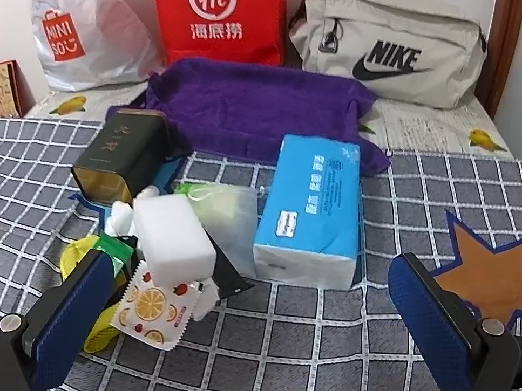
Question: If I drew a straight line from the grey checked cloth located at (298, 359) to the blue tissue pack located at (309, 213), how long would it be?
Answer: The distance is about 13cm.

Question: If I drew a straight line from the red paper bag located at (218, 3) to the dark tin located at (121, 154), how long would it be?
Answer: The distance is about 33cm.

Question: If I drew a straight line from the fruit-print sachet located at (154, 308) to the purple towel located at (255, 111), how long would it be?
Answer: The distance is about 35cm.

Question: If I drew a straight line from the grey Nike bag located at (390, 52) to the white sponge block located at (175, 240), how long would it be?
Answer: The distance is about 45cm.

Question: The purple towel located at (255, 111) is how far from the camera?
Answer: Looks like 52cm.

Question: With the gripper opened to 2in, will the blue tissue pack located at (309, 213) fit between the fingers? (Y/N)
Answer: N

